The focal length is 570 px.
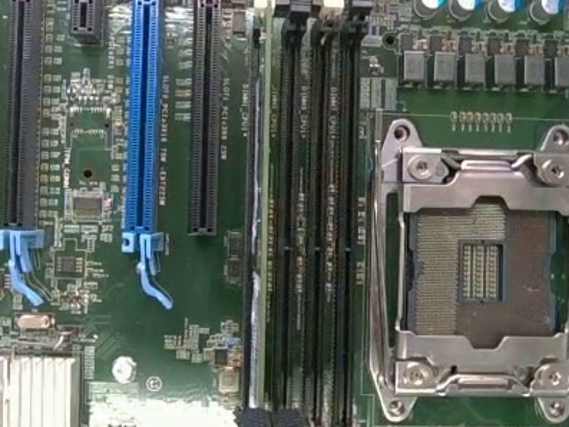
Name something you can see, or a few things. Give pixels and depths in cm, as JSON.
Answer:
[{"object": "ram", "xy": [257, 211], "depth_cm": 17.3}, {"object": "empty CPU socket", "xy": [489, 254], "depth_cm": 19.8}, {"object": "finned heatsink", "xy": [7, 419], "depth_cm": 17.5}]

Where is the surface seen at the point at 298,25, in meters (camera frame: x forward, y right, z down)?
(0.183, 0.004, -0.061)

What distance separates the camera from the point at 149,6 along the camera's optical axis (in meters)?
0.184

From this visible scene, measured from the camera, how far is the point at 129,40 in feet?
0.626

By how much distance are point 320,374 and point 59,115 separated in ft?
0.411

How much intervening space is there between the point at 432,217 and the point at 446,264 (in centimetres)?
1.7

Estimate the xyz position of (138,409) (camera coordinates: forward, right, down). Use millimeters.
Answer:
(187, -50, 66)

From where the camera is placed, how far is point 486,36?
0.665ft

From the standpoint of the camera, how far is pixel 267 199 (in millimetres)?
188

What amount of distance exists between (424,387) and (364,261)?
4.7cm

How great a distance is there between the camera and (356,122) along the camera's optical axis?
7.66 inches

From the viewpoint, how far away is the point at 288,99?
0.631ft

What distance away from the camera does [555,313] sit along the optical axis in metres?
0.200

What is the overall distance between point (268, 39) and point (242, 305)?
8.7cm

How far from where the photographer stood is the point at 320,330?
192mm
